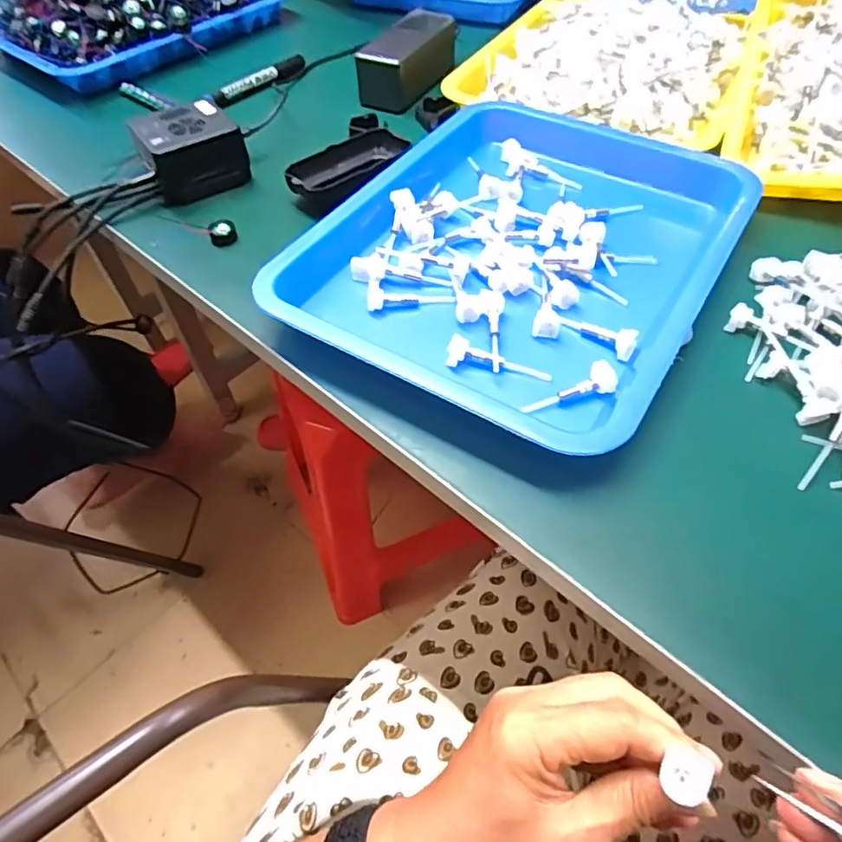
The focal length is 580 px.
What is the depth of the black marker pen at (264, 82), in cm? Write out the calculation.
Edge pixels: (214, 101), (305, 62)
Real size across the line of sight ≈ 11.1 cm
Size in pixels = sqrt((305 - 214)^2 + (101 - 62)^2) = 99 px
Distance = focal length * real size / size in pixels = 580 * 11.1 / 99 = 65.0 cm
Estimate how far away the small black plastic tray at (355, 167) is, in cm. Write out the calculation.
Edge pixels: (305, 212), (408, 141)
Real size across the line of sight ≈ 11.0 cm
Size in pixels = sqrt((408 - 305)^2 + (212 - 141)^2) = 125 px
Distance = focal length * real size / size in pixels = 580 * 11.0 / 125 = 51.0 cm
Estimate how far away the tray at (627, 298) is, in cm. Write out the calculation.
Edge pixels: (266, 262), (632, 436)
Real size across the line of sight ≈ 30.2 cm
Size in pixels = sqrt((632 - 266)^2 + (436 - 262)^2) = 405 px
Distance = focal length * real size / size in pixels = 580 * 30.2 / 405 = 43.2 cm
